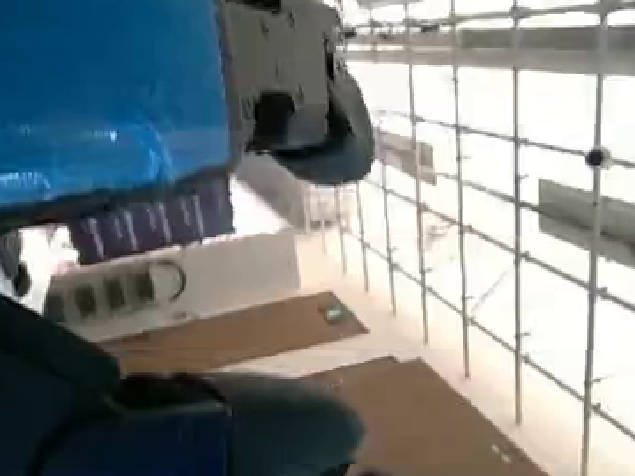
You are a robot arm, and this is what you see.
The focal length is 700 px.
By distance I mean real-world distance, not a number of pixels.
Prompt: Compute the norm of the vector from the point at (616, 414) to the point at (575, 455). Roughly is fine.
Response: approx. 0.3 m

Prompt: Is the point at (386, 422) at less than 1.6 m from the camera?
Response: no

Prompt: What distance is the point at (273, 284) from the camera at? Roughly is fine.
Response: approx. 5.5 m

Prompt: Which is the more faraway one, the point at (503, 367) or the point at (616, 414)?
Response: the point at (503, 367)

Prompt: Please tell me the depth of the point at (575, 455) as seen from the camera. Roughly is fine.
Response: approx. 3.4 m

Prompt: Guess how far the point at (501, 239) is from the lens. Roughly is fine.
Response: approx. 4.1 m

